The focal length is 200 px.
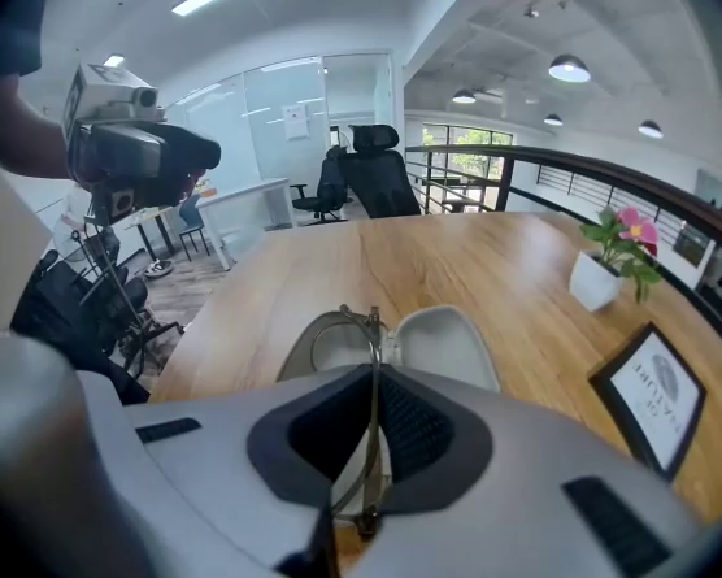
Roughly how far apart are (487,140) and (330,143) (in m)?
5.404

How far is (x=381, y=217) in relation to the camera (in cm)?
106.4

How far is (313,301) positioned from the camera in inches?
10.39

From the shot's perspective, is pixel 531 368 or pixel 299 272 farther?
pixel 299 272

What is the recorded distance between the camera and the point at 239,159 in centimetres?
227.0

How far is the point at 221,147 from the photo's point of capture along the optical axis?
6.990 ft

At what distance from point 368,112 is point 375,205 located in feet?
10.818

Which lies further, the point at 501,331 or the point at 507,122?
the point at 507,122

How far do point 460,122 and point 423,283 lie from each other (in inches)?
248.39

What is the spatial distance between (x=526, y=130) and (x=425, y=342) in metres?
7.961

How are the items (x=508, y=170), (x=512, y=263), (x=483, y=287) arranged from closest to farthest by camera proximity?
(x=483, y=287) → (x=512, y=263) → (x=508, y=170)

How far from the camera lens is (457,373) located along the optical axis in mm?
133

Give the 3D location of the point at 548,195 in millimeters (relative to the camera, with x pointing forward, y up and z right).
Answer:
(4111, 2792, 5772)

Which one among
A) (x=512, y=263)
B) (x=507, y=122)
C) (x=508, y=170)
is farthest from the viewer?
(x=507, y=122)

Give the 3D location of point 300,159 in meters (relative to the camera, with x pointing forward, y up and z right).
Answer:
(2.358, 1.789, -0.872)

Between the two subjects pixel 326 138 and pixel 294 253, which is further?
pixel 326 138

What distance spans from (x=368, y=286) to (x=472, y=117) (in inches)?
253.41

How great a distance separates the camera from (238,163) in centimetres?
229.8

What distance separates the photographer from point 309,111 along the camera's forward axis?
199.0 cm

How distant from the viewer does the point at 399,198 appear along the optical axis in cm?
111.8

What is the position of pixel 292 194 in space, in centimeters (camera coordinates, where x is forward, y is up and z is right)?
(257.3, 134.5, -100.0)

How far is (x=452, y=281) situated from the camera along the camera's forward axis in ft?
0.865

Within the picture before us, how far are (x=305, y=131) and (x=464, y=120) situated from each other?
4.592 metres
